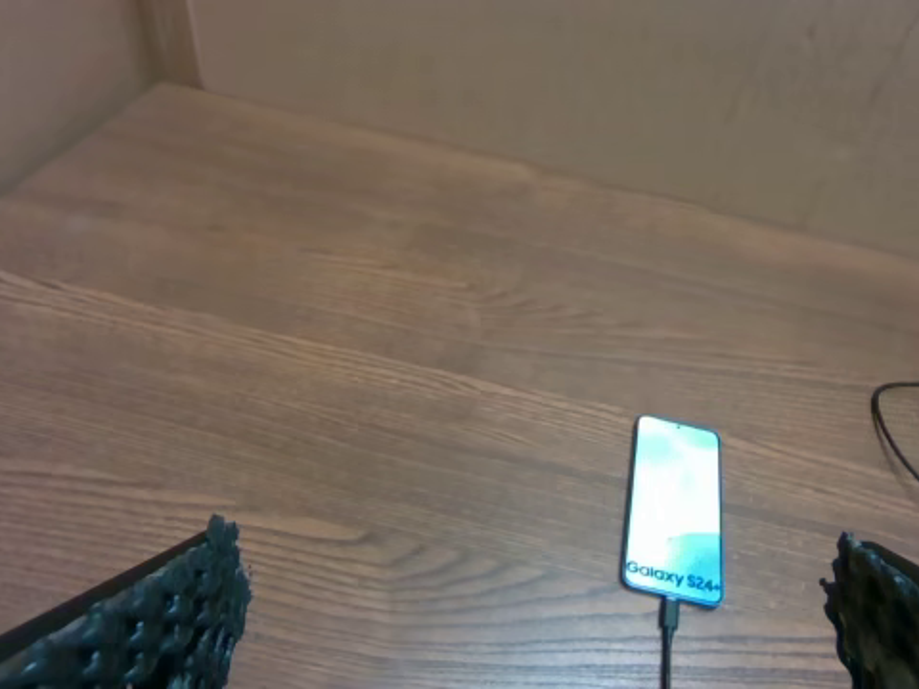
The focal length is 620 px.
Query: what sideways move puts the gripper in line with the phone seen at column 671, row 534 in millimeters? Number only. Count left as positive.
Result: -98
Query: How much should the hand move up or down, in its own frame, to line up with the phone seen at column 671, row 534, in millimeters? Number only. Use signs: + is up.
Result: -267
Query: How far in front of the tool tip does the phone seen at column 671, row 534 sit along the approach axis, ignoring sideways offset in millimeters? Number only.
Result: 293
